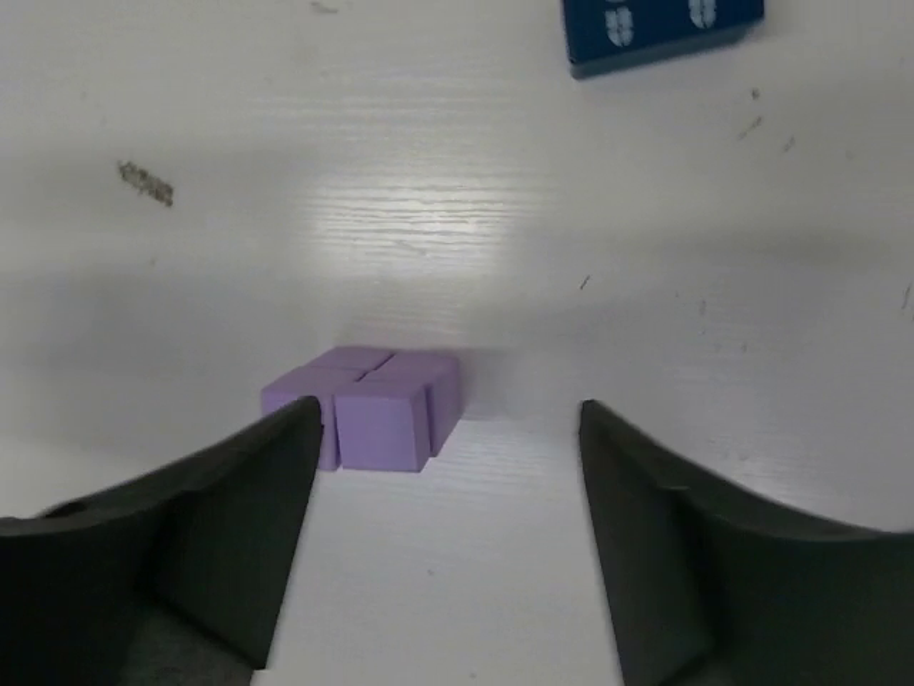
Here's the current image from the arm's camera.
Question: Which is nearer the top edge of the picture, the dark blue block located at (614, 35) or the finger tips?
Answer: The dark blue block located at (614, 35) is closer to the top edge than the finger tips.

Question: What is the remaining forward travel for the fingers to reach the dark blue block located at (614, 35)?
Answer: 10.7 centimeters along the approach axis.

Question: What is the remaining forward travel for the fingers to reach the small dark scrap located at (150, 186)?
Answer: 13.8 centimeters along the approach axis.

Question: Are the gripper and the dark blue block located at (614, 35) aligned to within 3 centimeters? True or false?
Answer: false

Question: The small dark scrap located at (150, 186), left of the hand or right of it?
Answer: Left, I think.

